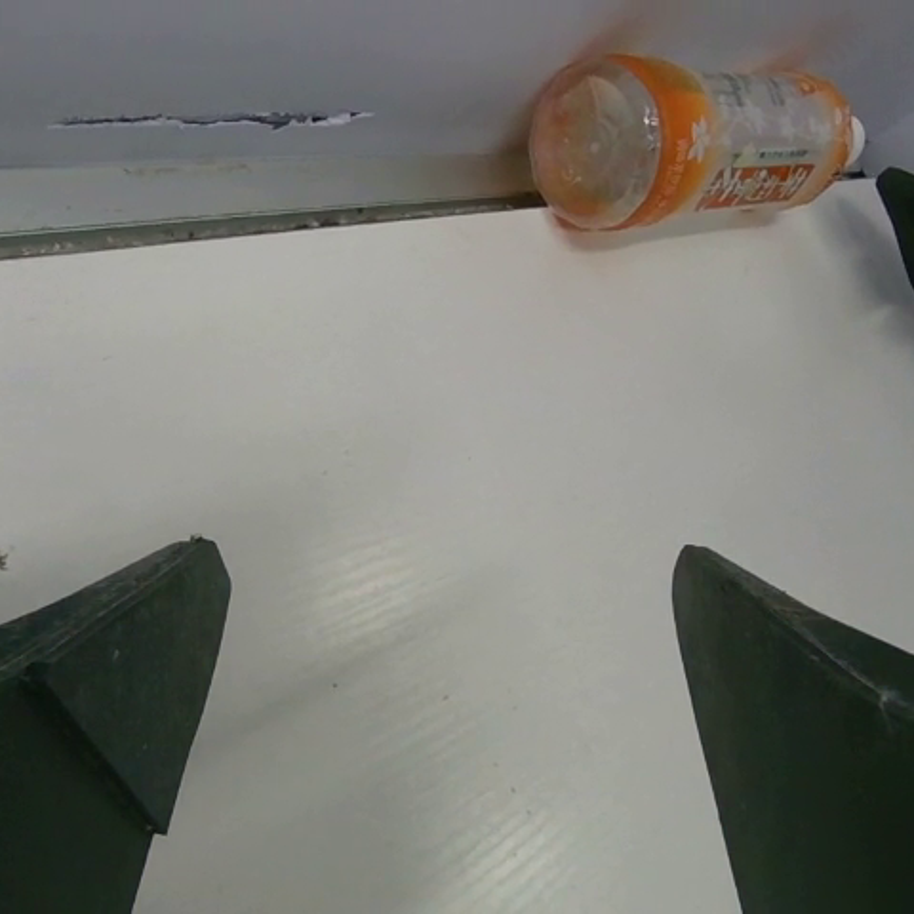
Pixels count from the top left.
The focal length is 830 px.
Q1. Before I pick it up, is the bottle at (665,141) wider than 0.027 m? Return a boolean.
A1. True

